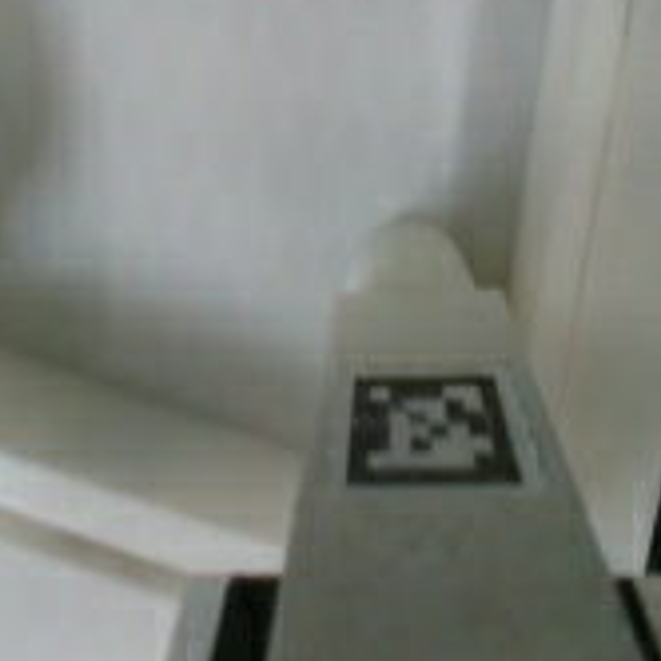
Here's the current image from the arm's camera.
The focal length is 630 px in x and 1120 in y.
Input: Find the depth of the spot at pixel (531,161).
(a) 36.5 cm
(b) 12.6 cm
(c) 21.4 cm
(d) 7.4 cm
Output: b
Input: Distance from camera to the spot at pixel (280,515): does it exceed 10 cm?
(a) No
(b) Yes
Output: b
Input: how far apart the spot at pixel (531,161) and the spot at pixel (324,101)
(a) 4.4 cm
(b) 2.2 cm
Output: a
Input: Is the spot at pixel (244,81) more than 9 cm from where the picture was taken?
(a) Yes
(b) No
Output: a
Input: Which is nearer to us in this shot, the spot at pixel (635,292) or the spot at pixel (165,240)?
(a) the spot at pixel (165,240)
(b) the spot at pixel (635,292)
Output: b
